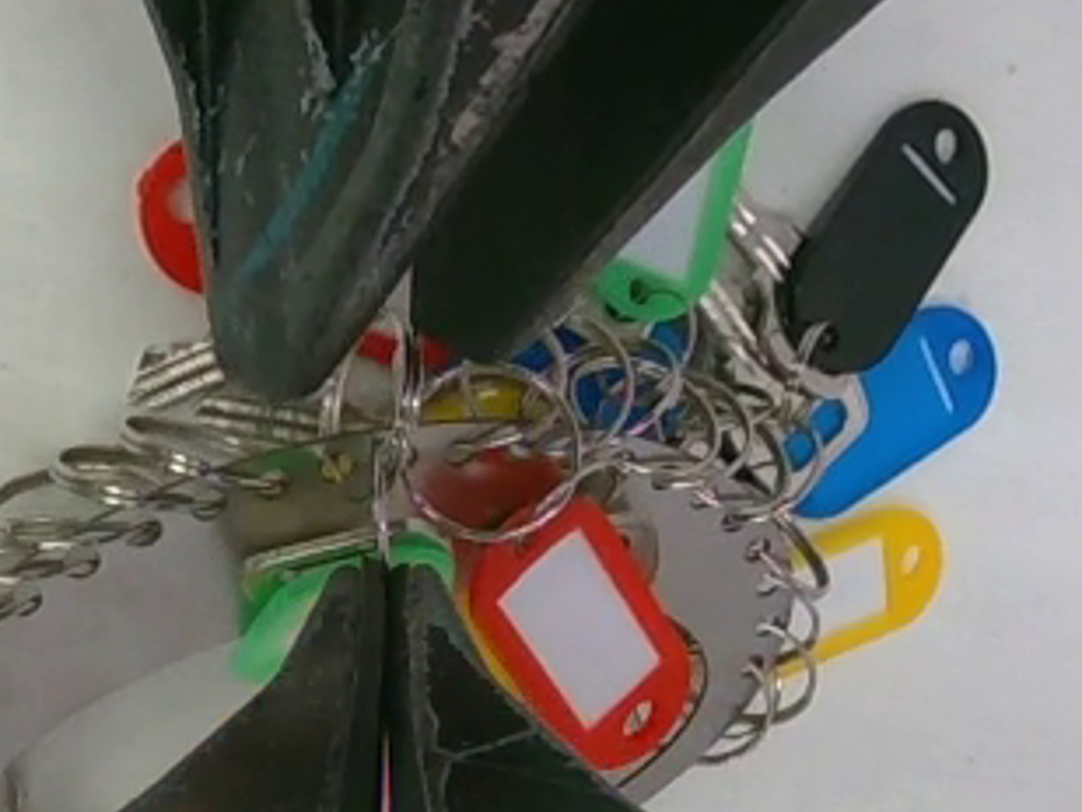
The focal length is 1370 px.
To make the red-tagged key at (565, 610) bump the blue tag at (933, 390) by a sideways shove, should the shove go leftward or rightward, as the camera sees it? rightward
To drag a selection box from the center of the blue tag at (933, 390) to the center of the red-tagged key at (565, 610) in top-origin pixel coordinates, would the y displacement be negative or positive? positive
In the camera image, the red-tagged key at (565, 610) is absent from which side of the black tag at (870, 260): left or right? right
To touch the black tag at (870, 260) and then the small green-tagged key at (667, 267), should the gripper travel to the left or right? left
